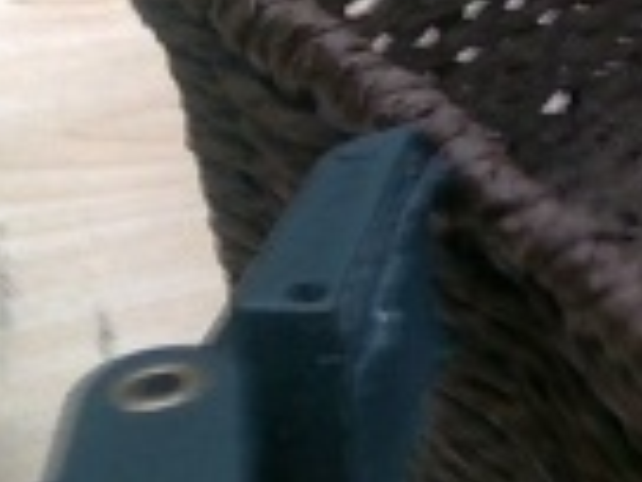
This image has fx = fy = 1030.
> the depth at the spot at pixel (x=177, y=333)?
24.0 centimeters
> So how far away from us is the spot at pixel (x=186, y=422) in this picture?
6.8 centimeters
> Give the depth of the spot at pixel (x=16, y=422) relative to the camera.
23.1 centimeters
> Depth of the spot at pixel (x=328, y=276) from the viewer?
7.8 centimeters
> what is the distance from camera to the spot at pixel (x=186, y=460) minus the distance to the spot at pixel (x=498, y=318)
-4.9 centimeters
